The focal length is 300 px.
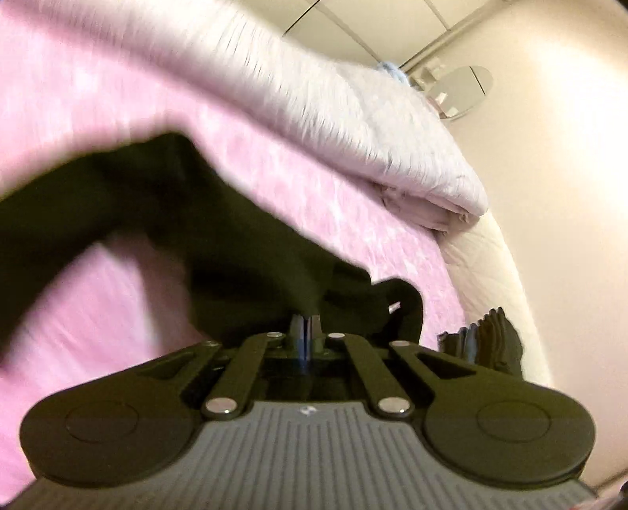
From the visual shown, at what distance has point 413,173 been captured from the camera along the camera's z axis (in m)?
0.829

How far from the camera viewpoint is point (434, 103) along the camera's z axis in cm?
161.0

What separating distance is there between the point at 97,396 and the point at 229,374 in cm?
3.7

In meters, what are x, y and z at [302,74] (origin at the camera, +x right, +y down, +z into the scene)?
(-0.029, -0.475, 0.677)

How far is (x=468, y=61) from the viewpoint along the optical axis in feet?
4.987

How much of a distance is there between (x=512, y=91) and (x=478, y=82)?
0.263 m

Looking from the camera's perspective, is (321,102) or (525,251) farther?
(525,251)

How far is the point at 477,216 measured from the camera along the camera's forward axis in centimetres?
109.1

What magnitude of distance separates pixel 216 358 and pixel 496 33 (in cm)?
247.8

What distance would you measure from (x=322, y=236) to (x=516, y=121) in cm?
148.2

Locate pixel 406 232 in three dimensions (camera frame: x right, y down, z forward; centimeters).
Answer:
(31.3, -7.6, 96.3)

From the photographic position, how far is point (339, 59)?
1758 millimetres

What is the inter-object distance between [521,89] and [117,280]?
201.8 cm

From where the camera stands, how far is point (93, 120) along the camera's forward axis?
12.13 inches

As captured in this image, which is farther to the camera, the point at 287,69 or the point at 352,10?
the point at 352,10

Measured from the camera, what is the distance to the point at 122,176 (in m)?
0.242

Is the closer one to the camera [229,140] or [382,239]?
[229,140]

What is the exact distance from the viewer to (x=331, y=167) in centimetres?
77.3

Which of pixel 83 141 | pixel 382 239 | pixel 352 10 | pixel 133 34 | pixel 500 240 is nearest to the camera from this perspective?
pixel 83 141

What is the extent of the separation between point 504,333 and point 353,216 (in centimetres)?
54.6

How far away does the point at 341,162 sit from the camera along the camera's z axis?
757 mm

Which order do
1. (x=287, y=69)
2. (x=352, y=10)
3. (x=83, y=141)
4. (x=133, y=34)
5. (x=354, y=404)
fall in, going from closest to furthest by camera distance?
1. (x=354, y=404)
2. (x=83, y=141)
3. (x=133, y=34)
4. (x=287, y=69)
5. (x=352, y=10)

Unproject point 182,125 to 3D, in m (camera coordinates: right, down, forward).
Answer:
(-0.228, -0.224, 0.442)
